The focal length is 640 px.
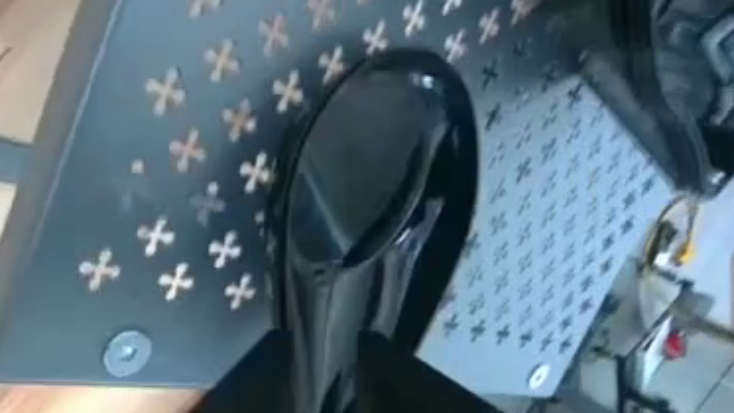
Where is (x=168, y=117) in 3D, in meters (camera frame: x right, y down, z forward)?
(-0.032, -0.015, 0.101)

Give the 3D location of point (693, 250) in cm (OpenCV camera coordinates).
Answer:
(147.5, 21.2, 318.4)

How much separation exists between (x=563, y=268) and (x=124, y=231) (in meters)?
0.16

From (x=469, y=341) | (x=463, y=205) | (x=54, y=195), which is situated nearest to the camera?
(x=54, y=195)

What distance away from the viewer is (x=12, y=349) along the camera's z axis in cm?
9.5

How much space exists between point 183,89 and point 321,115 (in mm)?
29

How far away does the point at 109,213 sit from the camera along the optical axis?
99 millimetres

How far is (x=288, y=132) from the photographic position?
12.0cm

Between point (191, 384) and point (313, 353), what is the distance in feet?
0.08

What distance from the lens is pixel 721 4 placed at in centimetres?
17.8

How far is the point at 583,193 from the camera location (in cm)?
21.1

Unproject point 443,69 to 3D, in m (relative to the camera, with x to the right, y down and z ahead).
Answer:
(0.015, -0.028, 0.140)

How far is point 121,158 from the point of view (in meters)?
0.10

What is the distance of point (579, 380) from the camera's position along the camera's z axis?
8.802ft

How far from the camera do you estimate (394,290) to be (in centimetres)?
13.6

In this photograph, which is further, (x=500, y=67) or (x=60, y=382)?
(x=500, y=67)

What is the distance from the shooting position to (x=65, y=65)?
9.4 centimetres

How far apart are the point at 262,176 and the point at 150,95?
0.093 ft

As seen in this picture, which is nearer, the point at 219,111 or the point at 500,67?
the point at 219,111

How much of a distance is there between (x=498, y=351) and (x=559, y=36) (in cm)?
9.6

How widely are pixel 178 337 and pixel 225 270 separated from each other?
16 millimetres

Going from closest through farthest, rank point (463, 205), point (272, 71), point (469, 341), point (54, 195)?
point (54, 195) < point (272, 71) < point (463, 205) < point (469, 341)

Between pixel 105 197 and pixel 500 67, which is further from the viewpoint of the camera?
pixel 500 67
